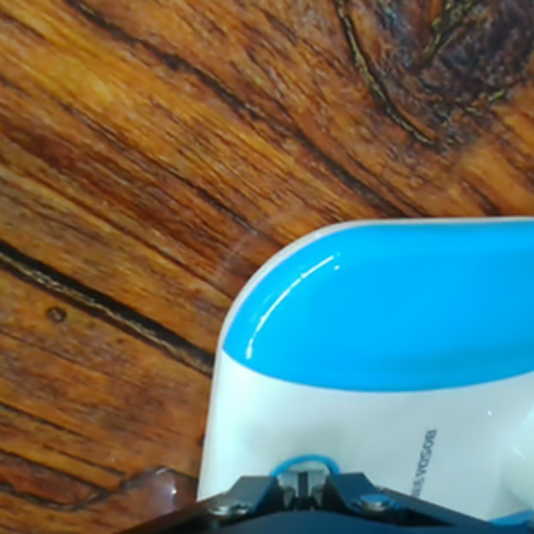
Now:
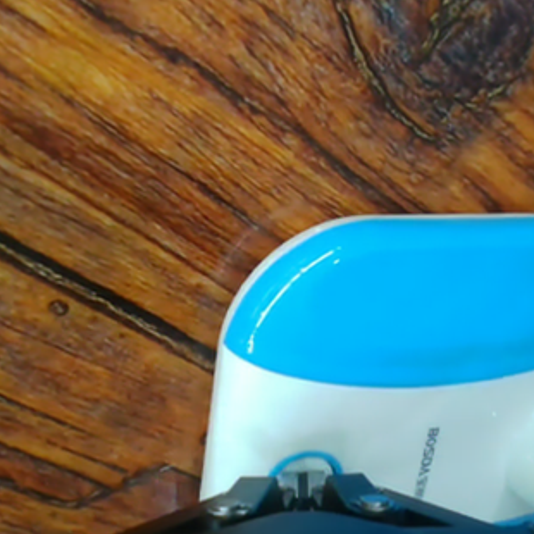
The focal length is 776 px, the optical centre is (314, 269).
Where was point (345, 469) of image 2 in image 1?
[343, 469]
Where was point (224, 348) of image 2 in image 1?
[223, 354]
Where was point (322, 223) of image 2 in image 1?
[322, 228]
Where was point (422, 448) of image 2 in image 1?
[419, 450]
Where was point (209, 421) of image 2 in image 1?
[207, 423]
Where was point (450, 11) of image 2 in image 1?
[452, 15]
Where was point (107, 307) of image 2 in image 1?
[105, 313]
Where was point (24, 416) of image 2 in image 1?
[22, 421]
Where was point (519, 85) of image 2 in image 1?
[519, 89]
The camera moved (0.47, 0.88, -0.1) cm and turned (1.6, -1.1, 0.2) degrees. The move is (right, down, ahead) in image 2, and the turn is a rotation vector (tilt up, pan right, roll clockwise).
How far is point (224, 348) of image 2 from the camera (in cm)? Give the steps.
Same point in image 1: (223, 354)
Lens distortion: small
Corrected for the turn = (223, 354) rotated by (-1.6, 1.1, -0.2) degrees = (238, 376)
Parallax in y = 376 - 348 = 28 px
Pixels from centre = 376 - 269 = 107 px
Depth = (focal length · move down - pixels from centre · move ahead) / parallax = (776 · 0.88 - 107 · (-0.1)) / 28 = (682.88 - (-10.7)) / 28 = 693.58 / 28 = 24.8 cm
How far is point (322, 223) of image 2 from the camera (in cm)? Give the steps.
Same point in image 1: (322, 228)
Lens distortion: small
Corrected for the turn = (322, 228) rotated by (-1.6, 1.1, -0.2) degrees = (337, 250)
Parallax in y = 250 - 223 = 27 px
Pixels from centre = 250 - 269 = -19 px
Depth = (focal length · move down - pixels from centre · move ahead) / parallax = (776 · 0.88 - (-19) · (-0.1)) / 27 = (682.88 - 1.9) / 27 = 680.98 / 27 = 25.2 cm
